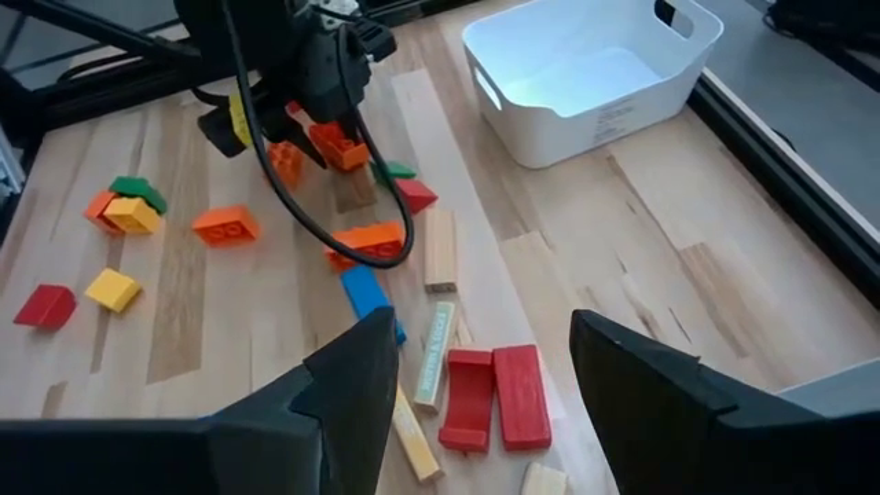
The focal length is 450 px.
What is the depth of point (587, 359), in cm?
9.5
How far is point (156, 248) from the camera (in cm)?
44.3
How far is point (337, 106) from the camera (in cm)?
35.4
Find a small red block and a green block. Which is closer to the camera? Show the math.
Small red block: at (50, 304), depth ~ 39.7 cm
Green block: at (129, 186), depth ~ 44.9 cm
Comparison: 39.7 < 44.9
Closer to the camera: small red block
